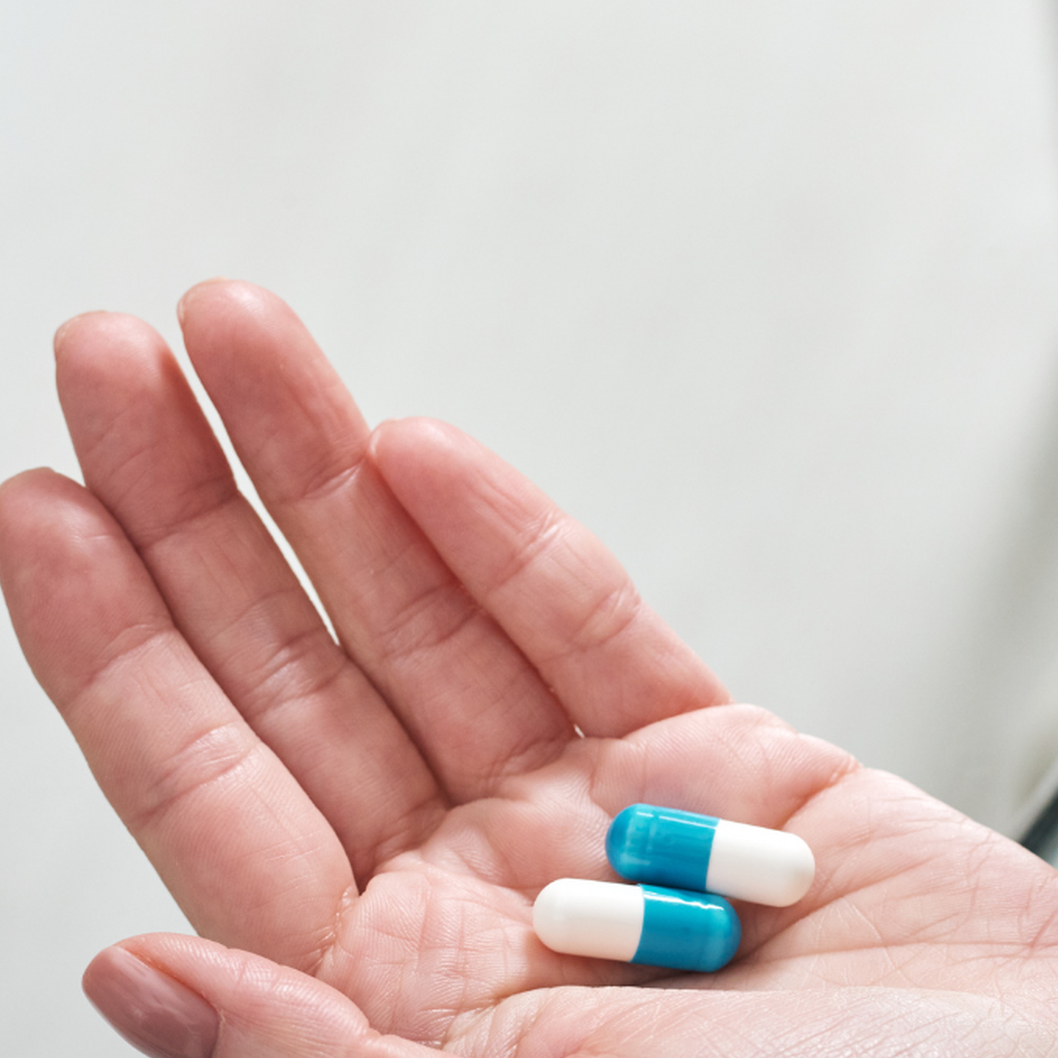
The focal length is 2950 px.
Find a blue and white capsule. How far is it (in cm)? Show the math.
Position in the image: (709, 854)
Edge pixels: (606, 835), (809, 876)
Apparent size = √((809 - 606)² + (876 - 835)²) = 207 px
Actual size ≈ 2.4 cm
Depth = focal length × actual size / apparent size = 2950 × 2.4 / 207 = 34.2 cm
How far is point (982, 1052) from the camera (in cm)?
32.3
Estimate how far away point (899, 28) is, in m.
0.42
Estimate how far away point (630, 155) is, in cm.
41.5
